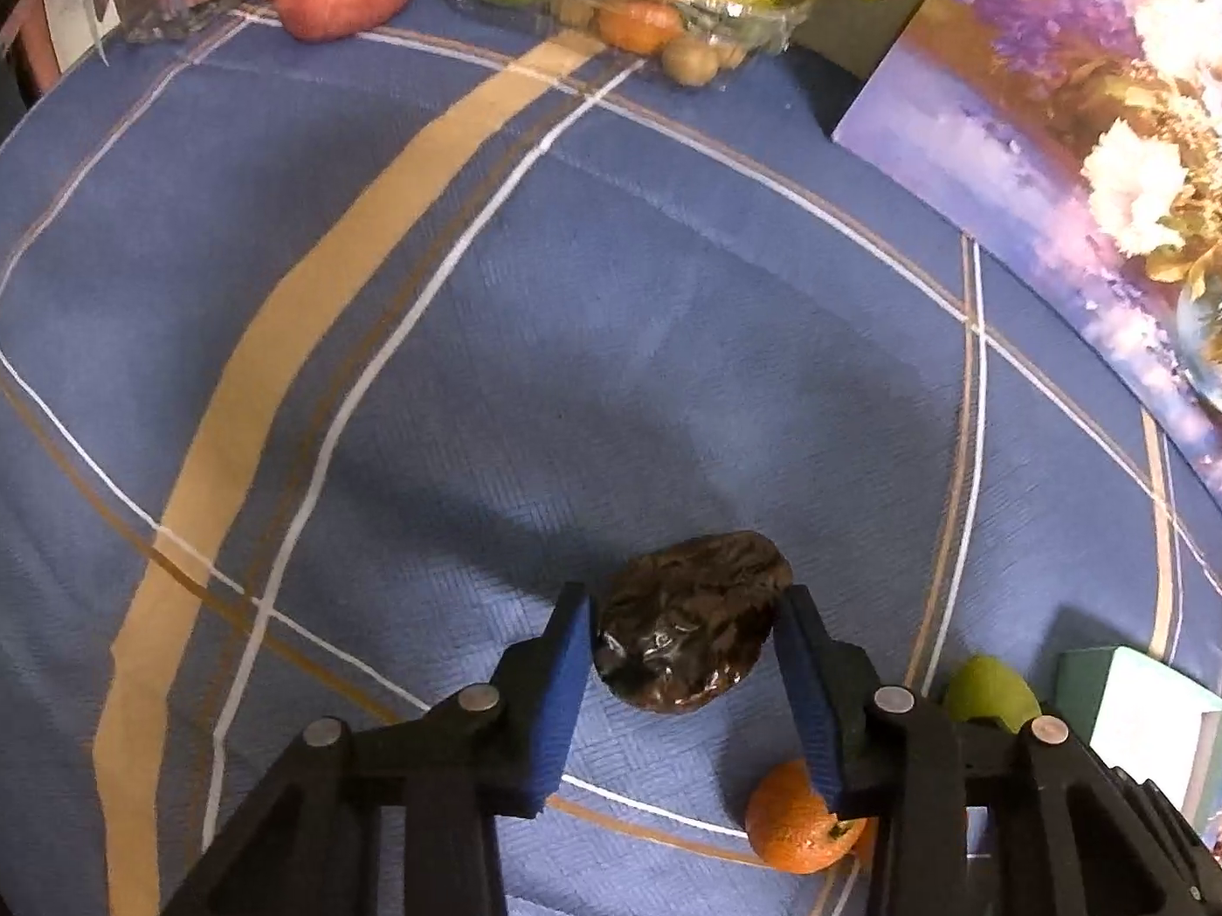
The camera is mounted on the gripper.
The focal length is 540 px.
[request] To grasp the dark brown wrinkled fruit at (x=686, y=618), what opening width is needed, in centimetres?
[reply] 3.9 centimetres
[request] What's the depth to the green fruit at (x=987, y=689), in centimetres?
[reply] 13.8 centimetres
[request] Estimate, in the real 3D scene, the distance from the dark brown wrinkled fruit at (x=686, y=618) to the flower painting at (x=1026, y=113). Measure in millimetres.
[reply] 268 millimetres
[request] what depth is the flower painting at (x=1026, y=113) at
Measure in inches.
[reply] 7.0 inches
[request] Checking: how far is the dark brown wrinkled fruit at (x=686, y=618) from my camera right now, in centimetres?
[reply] 11.3 centimetres
